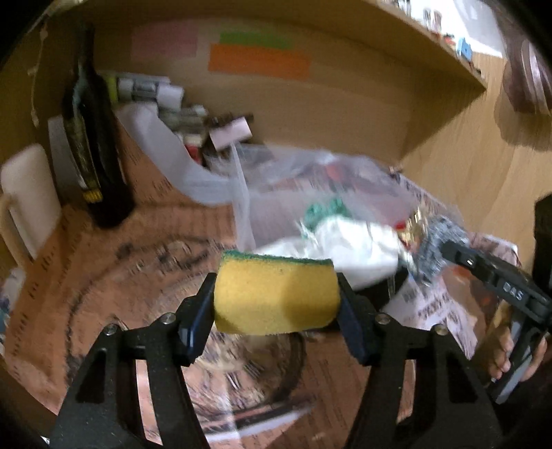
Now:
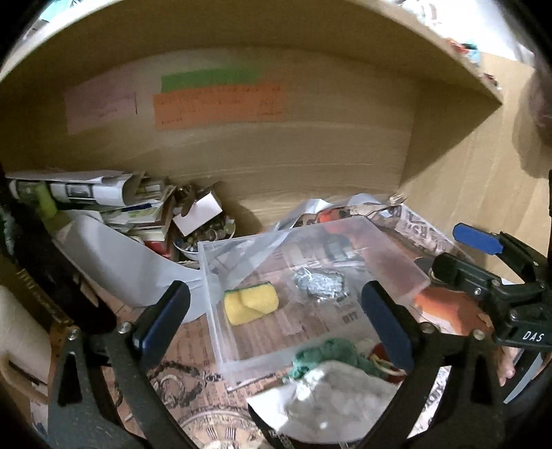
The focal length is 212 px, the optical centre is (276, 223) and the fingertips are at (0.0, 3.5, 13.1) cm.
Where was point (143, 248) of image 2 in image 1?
[181, 146]
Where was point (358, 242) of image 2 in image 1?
[359, 188]
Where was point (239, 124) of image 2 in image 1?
[272, 78]
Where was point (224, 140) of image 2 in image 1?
[258, 88]
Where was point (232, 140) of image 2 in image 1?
[265, 89]
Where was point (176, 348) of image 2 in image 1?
[189, 225]
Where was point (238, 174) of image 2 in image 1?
[265, 116]
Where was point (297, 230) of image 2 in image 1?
[309, 169]
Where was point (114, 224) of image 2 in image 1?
[164, 120]
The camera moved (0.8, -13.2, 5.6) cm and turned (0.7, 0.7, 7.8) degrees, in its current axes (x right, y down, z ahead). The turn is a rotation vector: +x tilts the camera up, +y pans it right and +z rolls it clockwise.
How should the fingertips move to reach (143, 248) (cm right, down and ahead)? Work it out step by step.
In image 1: (181, 146)
Lens distortion: too large to triangulate
Estimated depth ≈ 24.2 cm
Right of the camera ≈ -17.9 cm
Down from the camera ≈ 3.4 cm
From the fingertips = (right, down, depth) - fingertips = (-17.9, 3.4, 24.2) - (0.0, 3.5, 13.1) = (-17.9, -0.1, 11.1) cm
Between the fingers? no
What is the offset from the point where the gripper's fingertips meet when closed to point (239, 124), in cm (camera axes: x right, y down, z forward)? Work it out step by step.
In image 1: (272, 78)
Lens distortion: too large to triangulate
Estimated depth ≈ 30.9 cm
Right of the camera ≈ -5.9 cm
Down from the camera ≈ -15.7 cm
From the fingertips = (right, down, depth) - fingertips = (-5.9, -15.7, 30.9) - (0.0, 3.5, 13.1) = (-5.9, -19.2, 17.8) cm
Between the fingers? no
